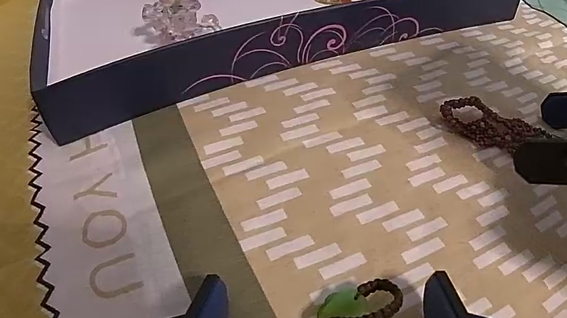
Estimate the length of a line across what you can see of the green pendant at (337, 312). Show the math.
Physical size ≈ 1.3 cm
Endpoints: (317, 310), (359, 316)
Apparent size = √((359 - 317)² + (316 - 310)²) = 42 px
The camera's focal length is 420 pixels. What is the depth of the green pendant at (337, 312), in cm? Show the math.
Distance = focal length · physical size / apparent size = 420 · 1.3 / 42 = 13.0 cm
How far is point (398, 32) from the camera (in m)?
0.22
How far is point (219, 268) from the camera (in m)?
0.13
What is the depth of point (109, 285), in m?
0.12
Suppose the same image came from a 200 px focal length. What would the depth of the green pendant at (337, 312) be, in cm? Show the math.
Distance = focal length · physical size / apparent size = 200 · 1.3 / 42 = 6.2 cm
